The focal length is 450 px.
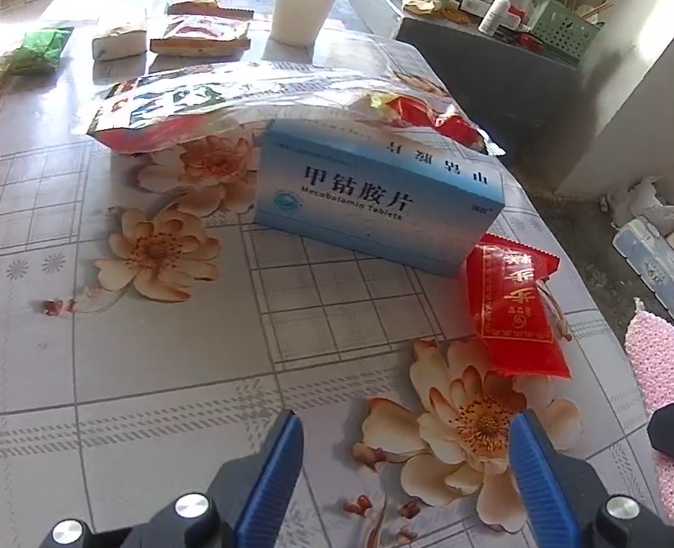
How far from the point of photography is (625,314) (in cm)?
105.4

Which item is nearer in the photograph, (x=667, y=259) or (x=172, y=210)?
(x=172, y=210)

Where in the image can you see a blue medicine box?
(379, 197)

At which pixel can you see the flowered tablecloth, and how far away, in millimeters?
[40,370], 179 millimeters

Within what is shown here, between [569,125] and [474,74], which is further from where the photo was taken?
[569,125]

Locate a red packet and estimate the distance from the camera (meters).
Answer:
(517, 305), 0.226 meters

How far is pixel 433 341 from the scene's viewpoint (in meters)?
0.25

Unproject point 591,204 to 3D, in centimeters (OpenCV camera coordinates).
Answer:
(87.4, -26.1, 135.4)

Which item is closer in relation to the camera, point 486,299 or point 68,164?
point 486,299

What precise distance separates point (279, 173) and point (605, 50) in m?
1.29

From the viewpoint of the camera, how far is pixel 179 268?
23.5 cm

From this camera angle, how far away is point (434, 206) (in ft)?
0.76

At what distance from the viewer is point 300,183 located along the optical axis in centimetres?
23.4

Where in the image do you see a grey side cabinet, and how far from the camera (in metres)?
[473, 60], 0.923 metres

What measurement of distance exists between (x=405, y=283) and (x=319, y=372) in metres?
0.08

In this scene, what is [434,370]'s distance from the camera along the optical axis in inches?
9.22

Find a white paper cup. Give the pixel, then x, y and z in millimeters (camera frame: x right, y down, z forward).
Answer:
[305, 2], at (-41, -277, 392)

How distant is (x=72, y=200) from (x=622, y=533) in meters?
0.30

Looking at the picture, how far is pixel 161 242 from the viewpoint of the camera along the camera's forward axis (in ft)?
0.80

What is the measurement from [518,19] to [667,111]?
601 millimetres

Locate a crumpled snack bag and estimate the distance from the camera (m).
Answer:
(228, 107), 0.215 m

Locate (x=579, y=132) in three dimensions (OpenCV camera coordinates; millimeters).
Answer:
(724, -454, 1166)

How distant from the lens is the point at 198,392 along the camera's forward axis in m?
0.20
